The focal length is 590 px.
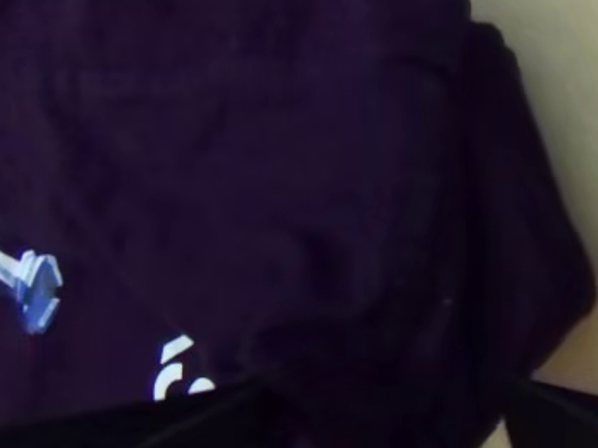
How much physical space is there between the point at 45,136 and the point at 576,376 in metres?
0.168

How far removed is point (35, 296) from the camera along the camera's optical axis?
20.3cm

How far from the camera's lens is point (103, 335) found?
191 mm

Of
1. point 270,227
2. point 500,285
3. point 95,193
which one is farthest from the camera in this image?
point 95,193

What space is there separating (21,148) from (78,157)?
3.1cm

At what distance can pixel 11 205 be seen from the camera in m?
0.194

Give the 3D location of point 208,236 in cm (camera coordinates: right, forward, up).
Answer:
(-2.2, 14.0, -0.3)

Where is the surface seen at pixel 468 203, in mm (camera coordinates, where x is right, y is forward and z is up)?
(32, 110, 4)

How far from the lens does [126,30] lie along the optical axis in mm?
149

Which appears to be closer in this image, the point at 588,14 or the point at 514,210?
the point at 514,210

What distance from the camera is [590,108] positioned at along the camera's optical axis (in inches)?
5.55

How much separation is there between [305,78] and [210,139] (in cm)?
3.0

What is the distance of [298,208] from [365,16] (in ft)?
0.141

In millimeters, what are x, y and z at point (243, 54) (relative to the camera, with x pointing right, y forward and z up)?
(-14, 136, 40)

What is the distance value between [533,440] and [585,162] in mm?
82

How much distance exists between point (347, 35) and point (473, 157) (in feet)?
0.125

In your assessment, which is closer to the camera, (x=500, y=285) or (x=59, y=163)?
(x=500, y=285)

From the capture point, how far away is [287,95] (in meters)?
0.131

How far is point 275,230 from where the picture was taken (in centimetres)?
12.7

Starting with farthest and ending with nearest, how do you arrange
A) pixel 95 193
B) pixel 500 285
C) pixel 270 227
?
pixel 95 193, pixel 270 227, pixel 500 285

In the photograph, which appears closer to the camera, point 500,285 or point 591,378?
point 500,285

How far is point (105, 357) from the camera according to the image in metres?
0.190

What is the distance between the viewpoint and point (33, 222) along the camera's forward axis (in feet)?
0.620
